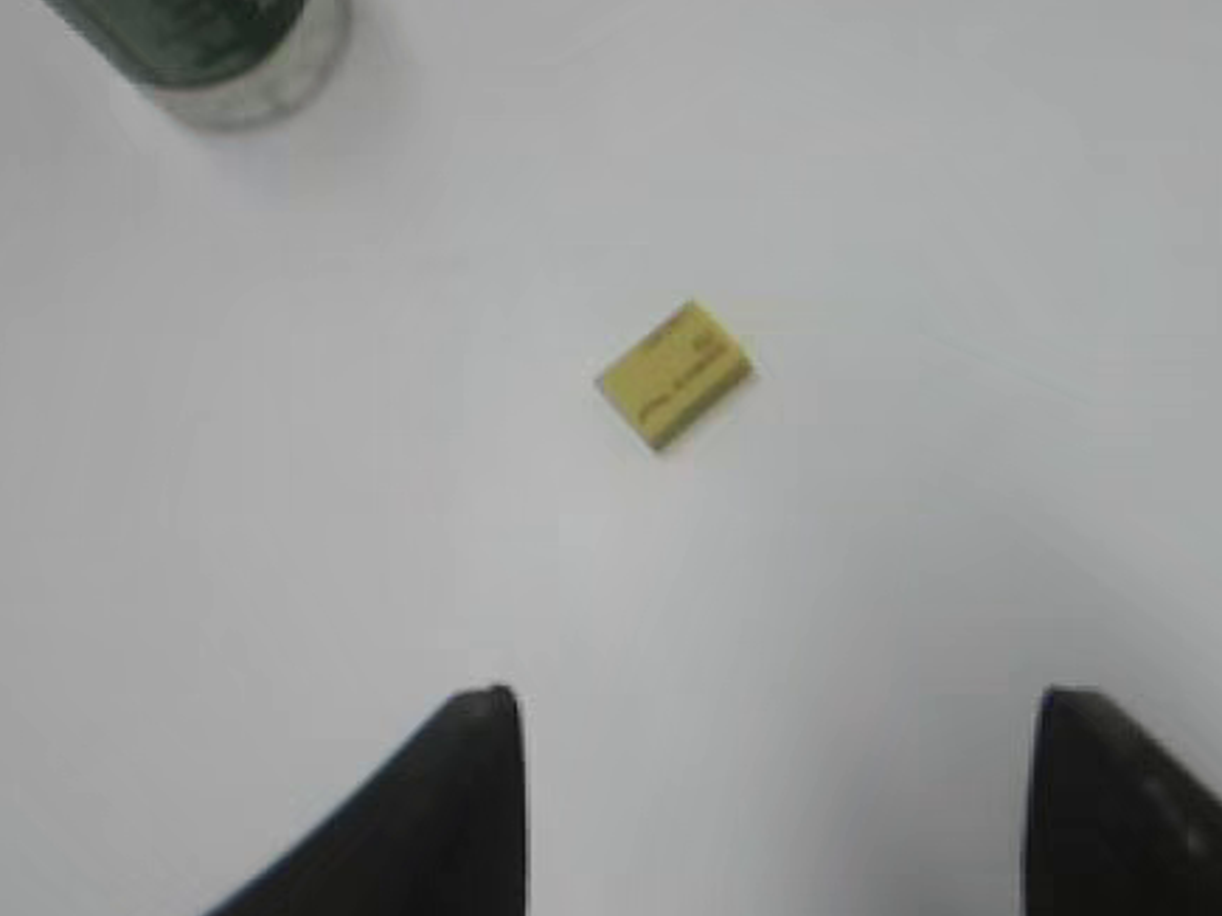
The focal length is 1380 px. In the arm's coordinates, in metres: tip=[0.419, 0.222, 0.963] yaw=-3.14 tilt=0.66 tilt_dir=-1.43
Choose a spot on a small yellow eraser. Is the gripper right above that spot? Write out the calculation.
Small yellow eraser: pixel (686, 363)
Where the gripper would land: (843, 821)
Offset right in the picture ≈ -0.036 m
Offset up in the picture ≈ 0.103 m
Picture right, in the arm's axes = (cos(yaw), sin(yaw)) = (cos(-3.14), sin(-3.14)) = (-1.000, -0.002)
Picture up, in the arm's axes = (-sin(yaw), cos(yaw)) = (0.002, -1.000)
Move = offset right × picture right + offset up × picture up = -0.036 × (-1.000, -0.002) + 0.103 × (0.002, -1.000) = (0.036, -0.103) m
Target = tip + move = (0.419, 0.222) + (0.036, -0.103) = (0.455, 0.119) m
Length of the move = √(0.036² + (-0.103)²) = 0.109 m
Lined up (within 0.02 m)? 0.109 ≥ 0.02, so no
